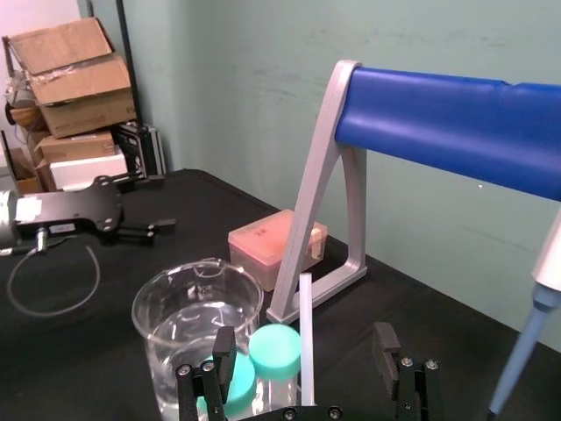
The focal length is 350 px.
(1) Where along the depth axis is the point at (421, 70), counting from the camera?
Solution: 64.1 cm
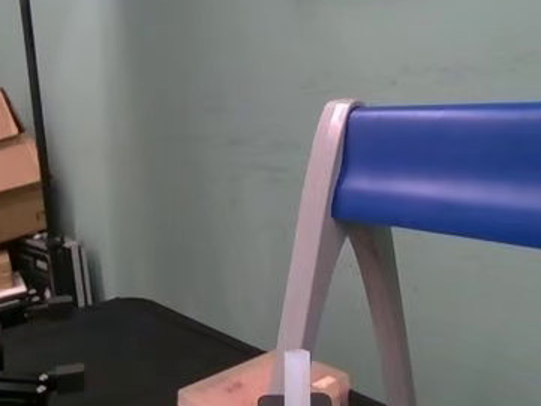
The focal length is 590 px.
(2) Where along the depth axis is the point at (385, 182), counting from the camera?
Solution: 33.1 cm
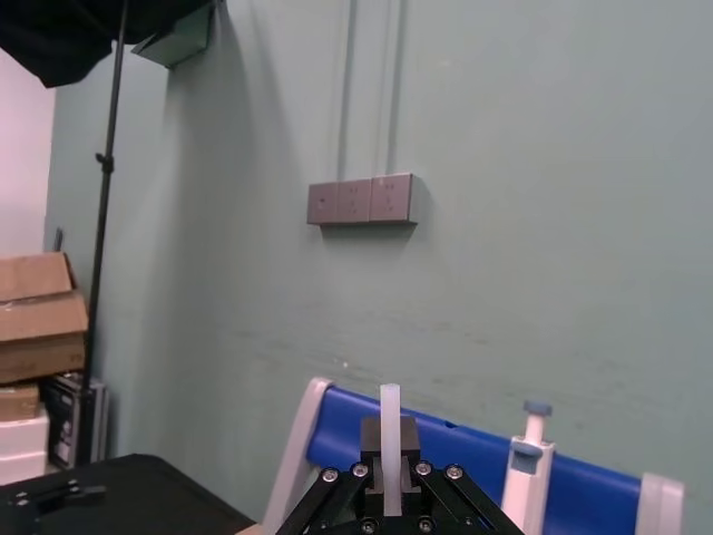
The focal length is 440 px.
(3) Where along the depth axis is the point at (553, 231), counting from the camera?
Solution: 66.1 cm
